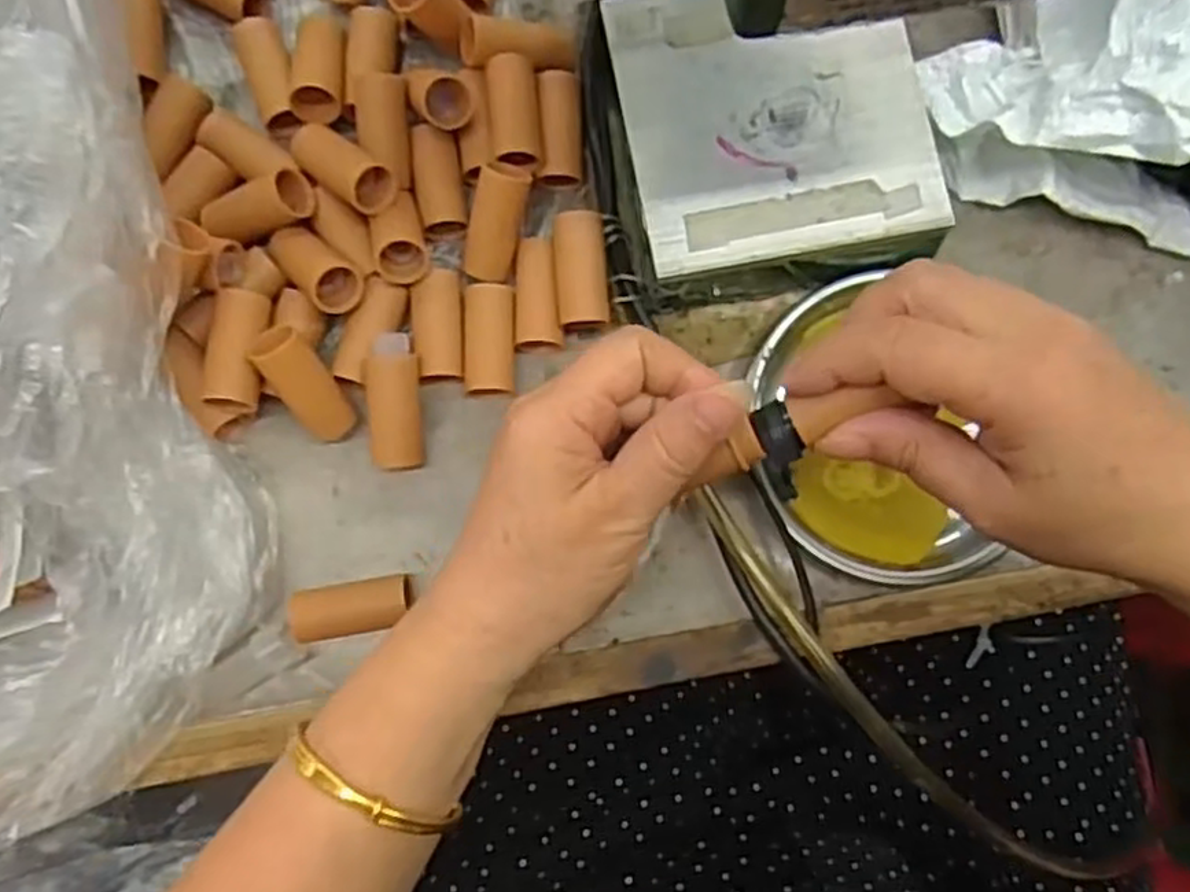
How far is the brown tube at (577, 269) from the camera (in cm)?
38.9
